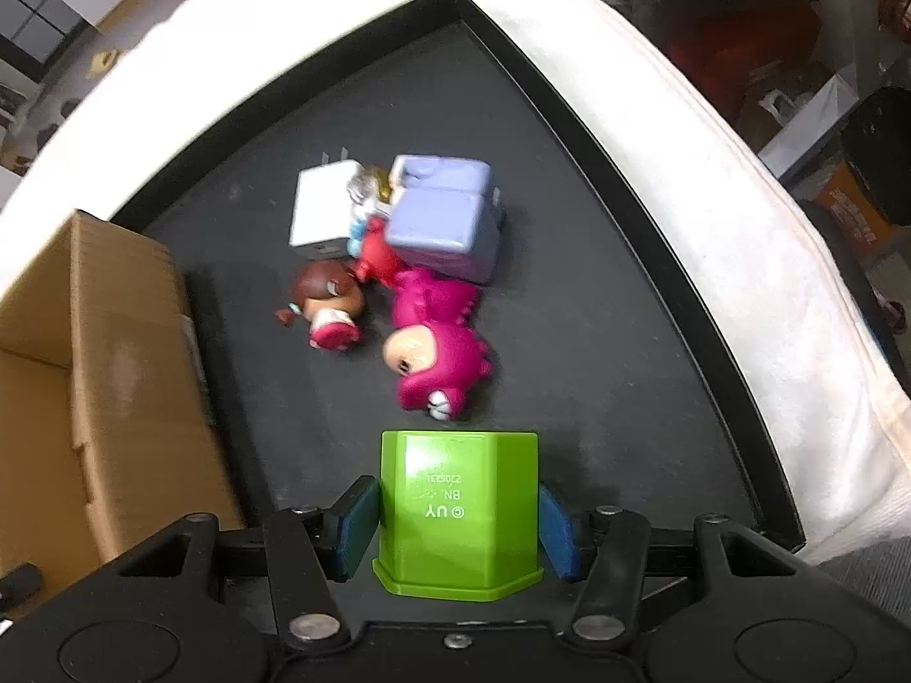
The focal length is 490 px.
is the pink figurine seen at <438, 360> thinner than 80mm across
yes

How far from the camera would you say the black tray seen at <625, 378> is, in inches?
7.3in

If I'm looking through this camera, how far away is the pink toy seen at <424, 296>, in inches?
7.4in

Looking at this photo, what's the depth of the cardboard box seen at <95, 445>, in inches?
5.7in

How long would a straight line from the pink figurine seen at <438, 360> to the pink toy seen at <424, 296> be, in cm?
2.9cm

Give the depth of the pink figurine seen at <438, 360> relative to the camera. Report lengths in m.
0.175m

